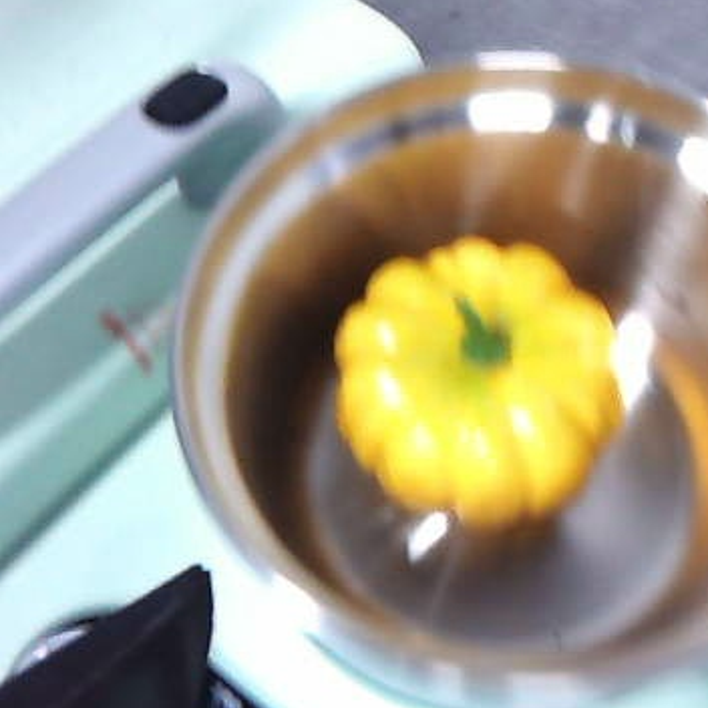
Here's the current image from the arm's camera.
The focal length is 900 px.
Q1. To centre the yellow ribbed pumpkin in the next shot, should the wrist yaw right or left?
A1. right

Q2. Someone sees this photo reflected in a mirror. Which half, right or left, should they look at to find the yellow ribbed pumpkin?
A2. left

